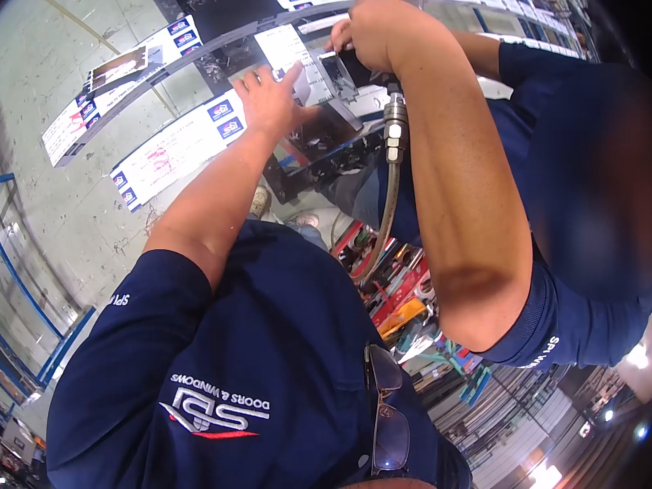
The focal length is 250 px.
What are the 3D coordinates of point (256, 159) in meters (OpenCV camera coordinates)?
(-0.098, -0.123, 0.335)

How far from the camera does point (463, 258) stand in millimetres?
170

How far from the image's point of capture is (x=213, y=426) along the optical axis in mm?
108

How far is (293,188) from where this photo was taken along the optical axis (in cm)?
53.5

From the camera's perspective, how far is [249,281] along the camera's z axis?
0.276 metres

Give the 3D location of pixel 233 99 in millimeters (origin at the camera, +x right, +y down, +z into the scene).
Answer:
(-162, -269, 383)

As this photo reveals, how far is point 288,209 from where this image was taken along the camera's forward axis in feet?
4.513

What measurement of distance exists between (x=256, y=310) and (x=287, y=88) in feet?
1.205

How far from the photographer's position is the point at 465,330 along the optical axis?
0.193m

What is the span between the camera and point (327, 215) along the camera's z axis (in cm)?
147.4

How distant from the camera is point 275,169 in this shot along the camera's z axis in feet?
1.654

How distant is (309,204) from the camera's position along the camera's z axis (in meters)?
1.433

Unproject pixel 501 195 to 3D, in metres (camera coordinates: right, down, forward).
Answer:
(0.125, -0.035, 0.143)
